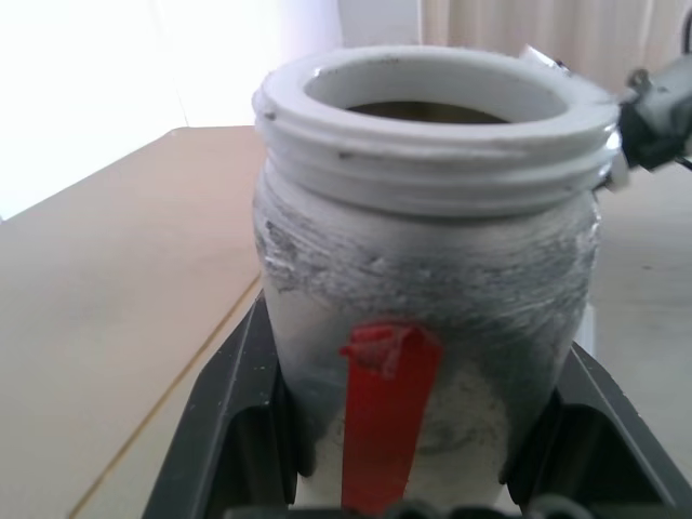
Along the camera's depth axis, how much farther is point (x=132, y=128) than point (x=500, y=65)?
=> 69.8 cm.
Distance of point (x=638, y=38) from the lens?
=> 97.5 cm.
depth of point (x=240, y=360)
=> 6.6 cm.
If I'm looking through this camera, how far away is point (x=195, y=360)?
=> 30.3 cm.
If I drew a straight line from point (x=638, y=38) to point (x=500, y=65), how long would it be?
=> 122.9 cm.
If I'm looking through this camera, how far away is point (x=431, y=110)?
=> 6.4 cm.
